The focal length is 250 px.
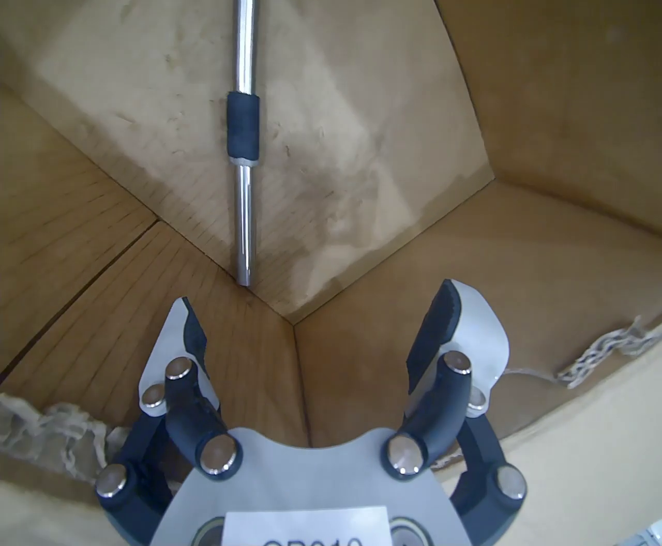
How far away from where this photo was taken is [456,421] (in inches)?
2.54

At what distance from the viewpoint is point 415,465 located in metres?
0.06

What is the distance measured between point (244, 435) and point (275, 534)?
0.02 meters

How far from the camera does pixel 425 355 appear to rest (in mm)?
88

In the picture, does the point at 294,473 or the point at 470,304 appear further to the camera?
the point at 470,304

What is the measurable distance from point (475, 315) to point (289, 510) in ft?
0.25

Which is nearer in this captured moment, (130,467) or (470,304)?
(130,467)

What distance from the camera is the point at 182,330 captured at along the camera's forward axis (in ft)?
0.32

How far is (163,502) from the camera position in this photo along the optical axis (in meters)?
0.07

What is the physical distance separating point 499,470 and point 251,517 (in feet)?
0.21

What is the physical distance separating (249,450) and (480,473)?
64mm

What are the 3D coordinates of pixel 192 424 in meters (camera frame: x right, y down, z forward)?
(-0.035, 0.041, 0.068)

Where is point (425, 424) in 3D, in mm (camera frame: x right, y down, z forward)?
(27, 39, 65)

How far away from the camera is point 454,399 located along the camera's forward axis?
6.7cm

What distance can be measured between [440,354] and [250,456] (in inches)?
2.38

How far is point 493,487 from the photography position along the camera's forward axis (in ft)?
0.21

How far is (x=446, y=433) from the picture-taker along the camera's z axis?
0.06 meters

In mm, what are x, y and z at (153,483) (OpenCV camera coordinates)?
(-47, 58, 68)

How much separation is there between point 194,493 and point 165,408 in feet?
0.10

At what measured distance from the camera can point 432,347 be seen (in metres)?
0.09
